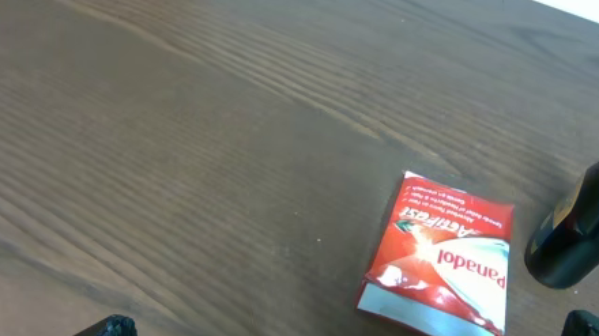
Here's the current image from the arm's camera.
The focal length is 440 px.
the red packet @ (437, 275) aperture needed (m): 0.067
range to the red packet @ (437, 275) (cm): 22.1
